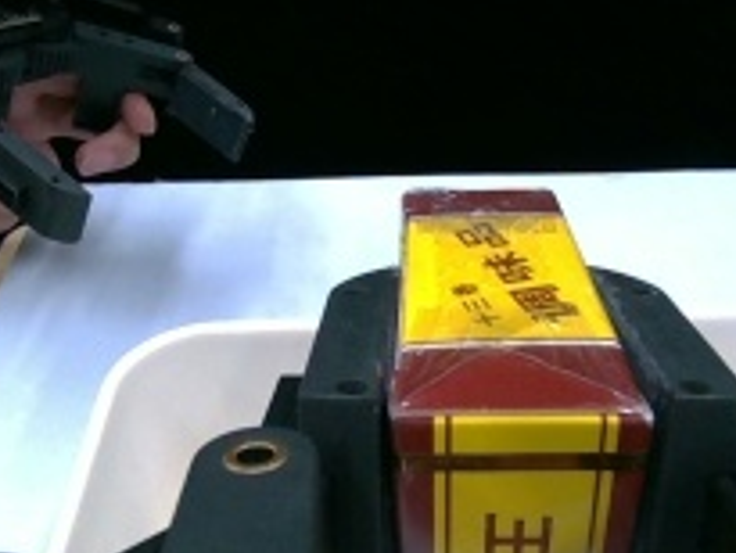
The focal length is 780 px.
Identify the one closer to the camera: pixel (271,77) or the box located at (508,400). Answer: the box located at (508,400)
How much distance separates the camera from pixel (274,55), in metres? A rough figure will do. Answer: 0.97m
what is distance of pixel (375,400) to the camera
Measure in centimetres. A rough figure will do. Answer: 7cm
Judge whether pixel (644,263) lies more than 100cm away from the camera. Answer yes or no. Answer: no
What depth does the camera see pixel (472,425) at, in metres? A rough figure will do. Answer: 0.07m
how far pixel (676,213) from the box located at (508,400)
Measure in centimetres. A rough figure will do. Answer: 39cm
